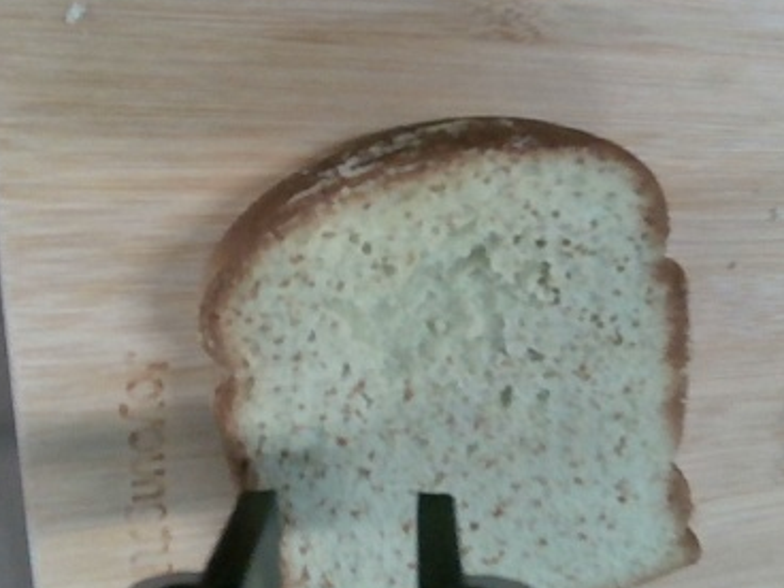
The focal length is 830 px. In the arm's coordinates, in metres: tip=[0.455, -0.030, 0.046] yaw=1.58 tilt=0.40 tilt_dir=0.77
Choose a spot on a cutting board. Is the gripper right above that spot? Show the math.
Cutting board: pixel (171, 64)
Spot straight below the gripper: (340, 510)
Offset right in the image ≈ -0.023 m
Offset up in the image ≈ 0.090 m
Image right, in the arm's axes = (cos(yaw), sin(yaw)) = (cos(1.58), sin(1.58)) = (-0.009, 1.000)
Image up, in the arm's axes = (-sin(yaw), cos(yaw)) = (-1.000, -0.009)
Move = offset right × image right + offset up × image up = -0.023 × (-0.009, 1.000) + 0.090 × (-1.000, -0.009) = (-0.090, -0.024) m
Target = tip + move = (0.455, -0.030) + (-0.090, -0.024) = (0.365, -0.054) m
Distance to move = √((-0.090)² + (-0.024)²) = 0.093 m
Lined up (within 0.02 m)? 0.093 ≥ 0.02, so no
